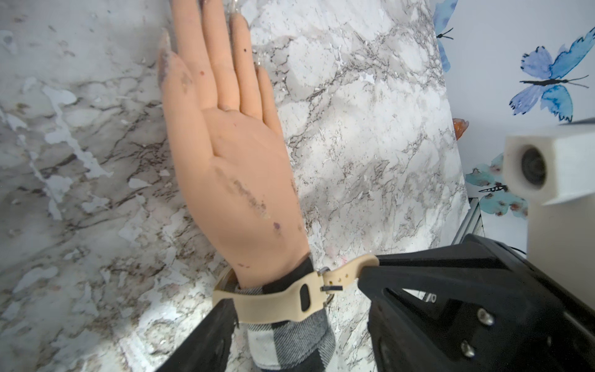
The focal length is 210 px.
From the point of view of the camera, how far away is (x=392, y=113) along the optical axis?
0.292m

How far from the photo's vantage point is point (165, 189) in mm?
124

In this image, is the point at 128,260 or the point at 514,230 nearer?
the point at 128,260

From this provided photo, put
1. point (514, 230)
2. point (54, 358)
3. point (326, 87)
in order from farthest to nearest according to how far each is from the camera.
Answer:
point (514, 230), point (326, 87), point (54, 358)

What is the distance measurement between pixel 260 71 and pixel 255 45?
0.098 ft

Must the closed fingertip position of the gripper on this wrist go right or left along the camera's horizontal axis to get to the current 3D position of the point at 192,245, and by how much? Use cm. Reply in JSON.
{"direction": "left", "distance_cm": 6.8}

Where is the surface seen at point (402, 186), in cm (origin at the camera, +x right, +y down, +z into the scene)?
(14.7, -0.5, 29.9)

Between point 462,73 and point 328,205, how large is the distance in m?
0.483

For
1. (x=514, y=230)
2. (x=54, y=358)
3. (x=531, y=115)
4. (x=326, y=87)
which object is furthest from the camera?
(x=514, y=230)

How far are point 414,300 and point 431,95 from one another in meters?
0.390

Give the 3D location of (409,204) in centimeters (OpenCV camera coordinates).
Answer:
(16.3, 2.1, 31.0)

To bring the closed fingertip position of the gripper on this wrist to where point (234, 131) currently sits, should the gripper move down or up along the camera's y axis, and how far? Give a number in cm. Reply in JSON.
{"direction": "up", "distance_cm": 8.0}

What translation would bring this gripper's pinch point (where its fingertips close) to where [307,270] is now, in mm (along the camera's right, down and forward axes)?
(5, -4, 33)

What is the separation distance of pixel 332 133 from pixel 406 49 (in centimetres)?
23.5

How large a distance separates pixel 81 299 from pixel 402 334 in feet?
0.470

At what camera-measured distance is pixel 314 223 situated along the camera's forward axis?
0.193 meters

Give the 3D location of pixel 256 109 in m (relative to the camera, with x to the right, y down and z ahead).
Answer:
(-0.029, -0.049, 0.138)

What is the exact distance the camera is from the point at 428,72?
382 mm

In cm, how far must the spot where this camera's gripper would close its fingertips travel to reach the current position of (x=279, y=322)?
2.9

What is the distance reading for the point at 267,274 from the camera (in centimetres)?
11.8

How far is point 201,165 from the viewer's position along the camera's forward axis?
0.317 feet

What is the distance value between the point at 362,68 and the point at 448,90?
0.361m

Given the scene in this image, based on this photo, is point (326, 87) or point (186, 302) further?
point (326, 87)

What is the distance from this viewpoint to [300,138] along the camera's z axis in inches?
7.46

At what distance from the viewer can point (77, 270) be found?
0.100 meters

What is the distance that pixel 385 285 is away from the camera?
12.0cm

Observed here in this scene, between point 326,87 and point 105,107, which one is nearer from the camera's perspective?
point 105,107
